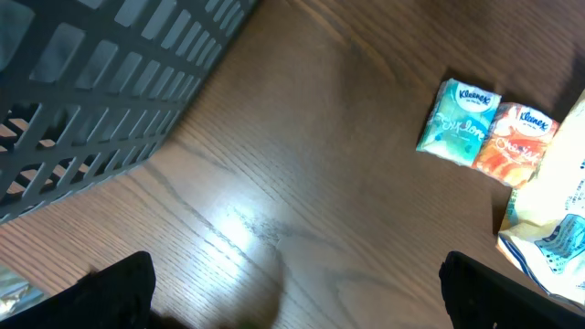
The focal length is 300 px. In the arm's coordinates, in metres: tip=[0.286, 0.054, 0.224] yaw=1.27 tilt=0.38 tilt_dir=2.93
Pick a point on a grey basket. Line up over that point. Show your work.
Grey basket: at (108, 60)
Going straight down, the gripper lands at: (301, 179)
Error right in the image ≈ -0.099 m
Error up in the image ≈ 0.082 m
Image right, in the arm's axes = (cos(yaw), sin(yaw)) = (cos(1.27), sin(1.27)) = (0.296, 0.955)
Image up, in the arm's axes = (-sin(yaw), cos(yaw)) = (-0.955, 0.296)
Move = error right * image right + error up * image up = -0.099 * (0.296, 0.955) + 0.082 * (-0.955, 0.296) = (-0.108, -0.070) m
Target = tip + move = (0.286, 0.054) + (-0.108, -0.070) = (0.178, -0.016) m
Length of the move = sqrt((-0.108)^2 + (-0.070)^2) = 0.129 m
Lined up already (within 0.02 m)? 0.129 >= 0.02, so no
